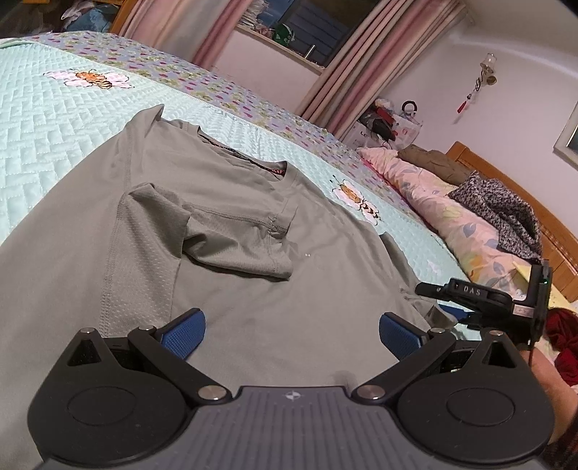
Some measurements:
- sensor-to-grey T-shirt located at column 224, row 203 distance (cm): 22.8
- the surface at column 94, row 255 distance from viewpoint (cm): 11.6
- measured depth of the surface at column 309, row 338 (cm): 17.0
- the surface at column 376, row 170 to the surface at column 279, row 157 depth separation (cm): 82.9
